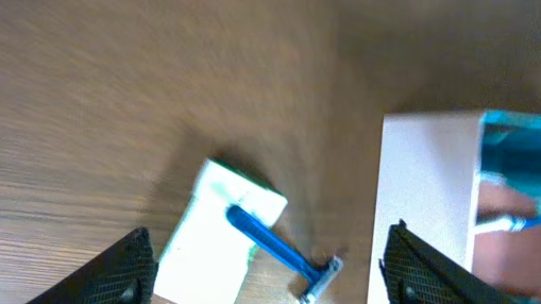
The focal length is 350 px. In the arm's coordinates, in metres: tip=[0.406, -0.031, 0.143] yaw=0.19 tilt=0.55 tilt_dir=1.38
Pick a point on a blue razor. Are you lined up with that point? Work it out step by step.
Blue razor: pixel (248, 224)
Where the gripper would land: (225, 187)
Gap right in the picture ≈ 0.012 m
Gap up in the picture ≈ -0.020 m
Picture right, in the arm's axes = (cos(yaw), sin(yaw)) = (cos(0.19), sin(0.19)) = (0.982, 0.189)
Picture up, in the arm's axes = (-sin(yaw), cos(yaw)) = (-0.189, 0.982)
Move = gap right × picture right + gap up × picture up = 0.012 × (0.982, 0.189) + (-0.020) × (-0.189, 0.982) = (0.016, -0.017) m
Target = tip + move = (0.406, -0.031) + (0.016, -0.017) = (0.422, -0.048) m
Distance to move = √(0.016² + (-0.017)²) = 0.023 m
Lined up (within 0.02 m)? 0.023 ≥ 0.02, so no
